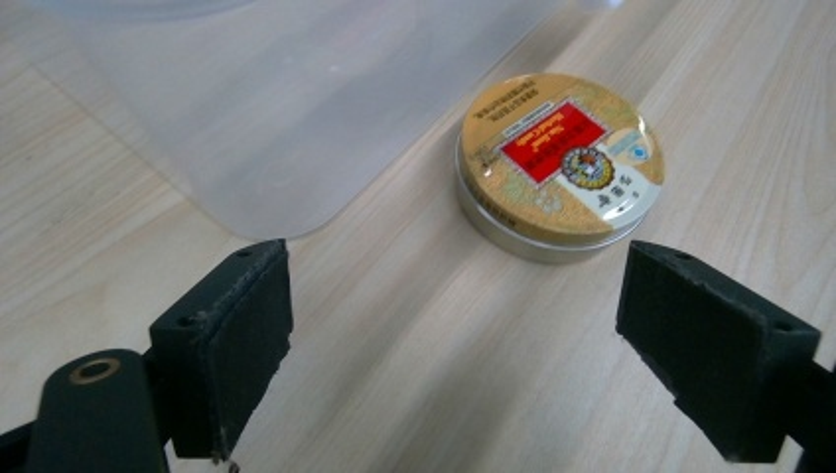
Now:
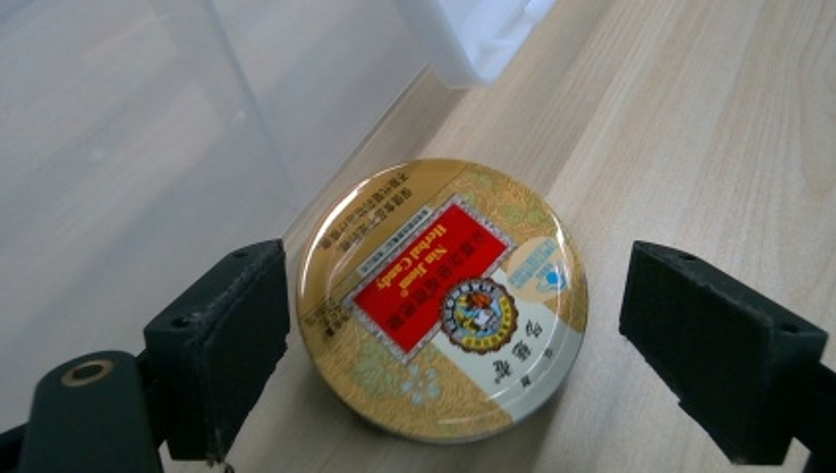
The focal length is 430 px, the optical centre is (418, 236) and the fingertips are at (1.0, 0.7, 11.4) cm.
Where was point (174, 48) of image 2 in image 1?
out of view
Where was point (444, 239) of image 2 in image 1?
[562, 122]
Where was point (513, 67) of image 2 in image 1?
[602, 34]
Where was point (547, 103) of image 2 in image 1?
[626, 63]
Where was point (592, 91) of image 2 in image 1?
[661, 59]
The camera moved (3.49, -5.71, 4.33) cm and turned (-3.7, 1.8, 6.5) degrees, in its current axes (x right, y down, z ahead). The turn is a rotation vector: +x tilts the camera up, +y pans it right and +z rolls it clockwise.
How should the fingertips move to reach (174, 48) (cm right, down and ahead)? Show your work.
In image 1: out of view, so can't triangulate
Depth by eye ≈ 16.2 cm
Right of the camera ≈ -9.3 cm
Down from the camera ≈ -7.2 cm
From the fingertips = (right, down, depth) - fingertips = (-9.3, -7.2, 16.2) - (1.0, 0.7, 11.4) = (-10.3, -7.9, 4.8) cm
Between the fingers? no
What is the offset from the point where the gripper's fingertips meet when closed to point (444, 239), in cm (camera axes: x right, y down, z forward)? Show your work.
In image 1: (562, 122)
Lens distortion: small
With the camera's turn undone = (562, 122) rotated by (3.7, -1.8, -6.5) degrees = (534, 78)
Disparity in y = 78 - 239 = -161 px
Pixels from centre = 78 - 236 = -158 px
Depth = (focal length · move down - pixels from centre · move ahead) / disparity = (430 · (-5.71) - (-158) · 4.33) / (-161) = (-2455.3 - (-684.14)) / (-161) = -1771.16 / (-161) = 11.0 cm
Right of the camera = (x - centre x) · depth / focal length = (444 - 418) · 11.0 / 430 = 0.7 cm
Down from the camera = (y - centre y) · depth / focal length = (239 - 236) · 11.0 / 430 = 0.1 cm
From the fingertips = (right, down, depth) - fingertips = (0.7, 0.1, 11.0) - (1.0, 0.7, 11.4) = (-0.3, -0.6, -0.4) cm
Between the fingers? yes
